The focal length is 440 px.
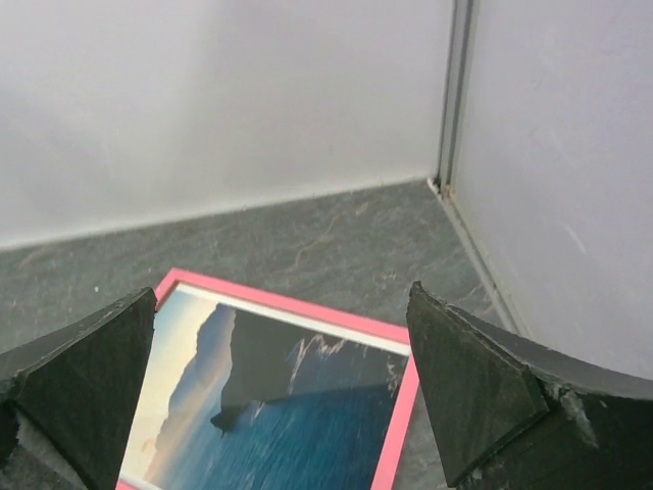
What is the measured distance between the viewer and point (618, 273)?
17.53 inches

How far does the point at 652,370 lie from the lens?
16.57 inches

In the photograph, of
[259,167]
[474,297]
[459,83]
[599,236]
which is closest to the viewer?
[599,236]

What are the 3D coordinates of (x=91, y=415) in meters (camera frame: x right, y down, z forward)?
(-0.053, 0.039, 0.094)

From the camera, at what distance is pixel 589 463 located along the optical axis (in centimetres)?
6.5

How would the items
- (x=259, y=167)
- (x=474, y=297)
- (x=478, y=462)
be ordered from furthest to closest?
(x=259, y=167)
(x=474, y=297)
(x=478, y=462)

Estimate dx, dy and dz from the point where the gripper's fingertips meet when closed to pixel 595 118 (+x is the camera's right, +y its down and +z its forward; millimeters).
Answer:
(274, -139, 301)

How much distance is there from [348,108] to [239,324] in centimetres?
41.1

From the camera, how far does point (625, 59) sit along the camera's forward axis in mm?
401

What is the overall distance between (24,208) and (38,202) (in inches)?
1.35

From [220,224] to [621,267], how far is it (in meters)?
0.63

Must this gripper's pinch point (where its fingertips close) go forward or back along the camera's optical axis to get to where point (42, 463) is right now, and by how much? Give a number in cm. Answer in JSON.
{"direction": "back", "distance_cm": 7.4}

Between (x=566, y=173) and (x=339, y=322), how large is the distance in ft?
1.12

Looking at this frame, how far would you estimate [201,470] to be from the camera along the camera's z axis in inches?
20.54

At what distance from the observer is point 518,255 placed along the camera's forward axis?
64.5cm

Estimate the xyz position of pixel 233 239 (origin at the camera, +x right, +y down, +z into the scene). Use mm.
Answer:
(-173, -10, 802)

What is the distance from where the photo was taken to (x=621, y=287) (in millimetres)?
444

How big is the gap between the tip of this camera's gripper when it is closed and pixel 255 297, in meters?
0.56

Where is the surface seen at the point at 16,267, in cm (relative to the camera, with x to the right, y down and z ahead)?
(-60.7, 4.5, 80.6)

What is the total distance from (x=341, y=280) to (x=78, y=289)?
470mm

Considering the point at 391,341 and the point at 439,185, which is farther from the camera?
the point at 439,185

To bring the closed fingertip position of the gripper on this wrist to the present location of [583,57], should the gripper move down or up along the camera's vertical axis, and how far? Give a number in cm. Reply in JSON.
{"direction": "up", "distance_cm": 20.0}

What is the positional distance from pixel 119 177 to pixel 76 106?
0.15 metres

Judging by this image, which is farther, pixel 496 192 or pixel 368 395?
pixel 496 192

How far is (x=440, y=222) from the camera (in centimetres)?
78.3

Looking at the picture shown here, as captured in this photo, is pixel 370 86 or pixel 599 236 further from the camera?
pixel 370 86

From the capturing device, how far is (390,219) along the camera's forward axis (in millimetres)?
800
